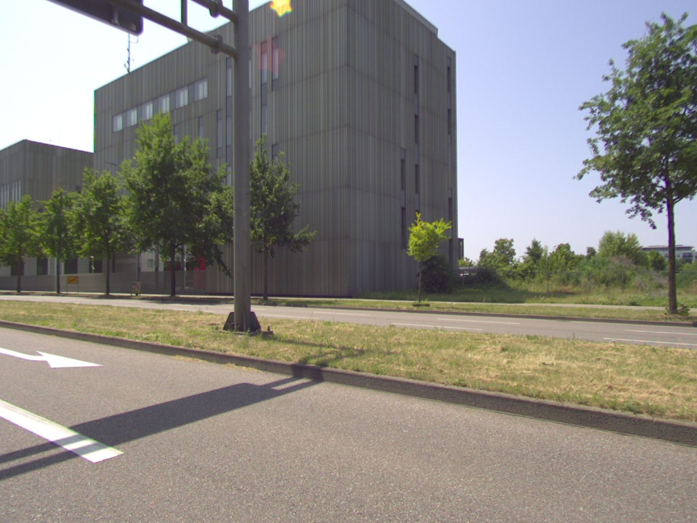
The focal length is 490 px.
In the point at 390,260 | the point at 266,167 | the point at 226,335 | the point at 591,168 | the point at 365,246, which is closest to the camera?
the point at 226,335

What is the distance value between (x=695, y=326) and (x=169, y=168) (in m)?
29.2

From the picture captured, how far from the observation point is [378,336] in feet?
31.2

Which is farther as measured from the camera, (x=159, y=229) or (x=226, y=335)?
(x=159, y=229)

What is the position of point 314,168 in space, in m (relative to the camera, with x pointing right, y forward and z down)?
(-2.50, 36.64, -6.77)

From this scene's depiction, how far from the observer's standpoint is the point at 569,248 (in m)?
77.0

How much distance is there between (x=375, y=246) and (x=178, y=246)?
14.6 metres

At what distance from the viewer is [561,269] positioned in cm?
5418

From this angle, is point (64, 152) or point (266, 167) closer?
point (266, 167)

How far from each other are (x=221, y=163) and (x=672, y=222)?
35510mm

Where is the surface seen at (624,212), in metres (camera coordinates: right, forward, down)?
(10.39, 18.43, -1.80)

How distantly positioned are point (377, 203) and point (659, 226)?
21.8m

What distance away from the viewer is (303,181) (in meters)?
37.4

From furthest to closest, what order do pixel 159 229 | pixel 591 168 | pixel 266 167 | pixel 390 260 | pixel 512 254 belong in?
pixel 512 254
pixel 390 260
pixel 159 229
pixel 266 167
pixel 591 168

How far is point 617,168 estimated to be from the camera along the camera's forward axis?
17.3 metres

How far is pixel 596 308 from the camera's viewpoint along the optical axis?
21.4 m

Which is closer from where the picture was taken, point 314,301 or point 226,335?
point 226,335

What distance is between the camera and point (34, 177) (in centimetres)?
7309

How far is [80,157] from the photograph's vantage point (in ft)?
257

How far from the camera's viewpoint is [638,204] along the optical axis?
61.1 ft

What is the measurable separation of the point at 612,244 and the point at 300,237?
64.4 m

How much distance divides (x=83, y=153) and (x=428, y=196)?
6156 centimetres

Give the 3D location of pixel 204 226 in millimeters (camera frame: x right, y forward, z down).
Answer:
(-9337, 31876, -2195)
